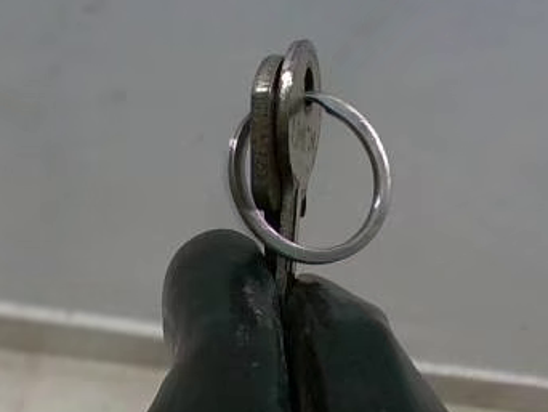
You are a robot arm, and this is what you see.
1. How much distance separates the camera from the keys at (x=287, y=148)?
Approximately 8.6cm.
2. How much distance separates the camera from the point at (x=261, y=290)?
Approximately 8.1cm.
3. How much distance separates the camera from the point at (x=463, y=374)?
Approximately 98.3cm.
